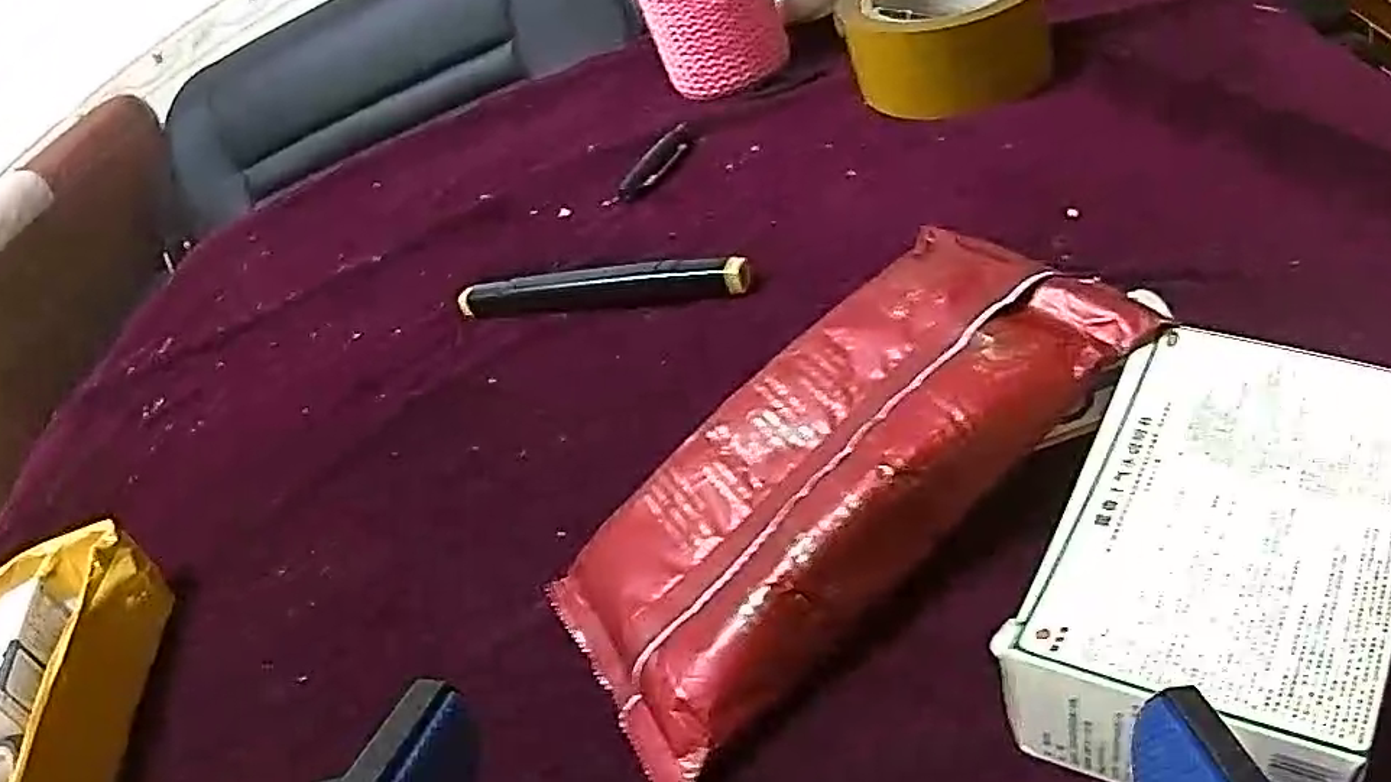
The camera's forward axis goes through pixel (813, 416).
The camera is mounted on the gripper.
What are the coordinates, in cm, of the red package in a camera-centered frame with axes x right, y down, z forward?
(0.8, 0.6, 21.1)
